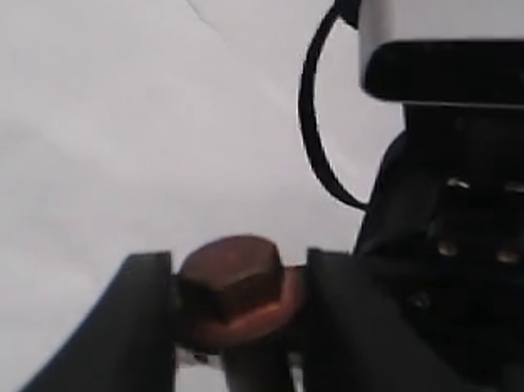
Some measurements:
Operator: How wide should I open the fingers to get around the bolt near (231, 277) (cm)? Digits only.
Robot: 1.4
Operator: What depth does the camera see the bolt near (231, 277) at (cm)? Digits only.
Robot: 10.7
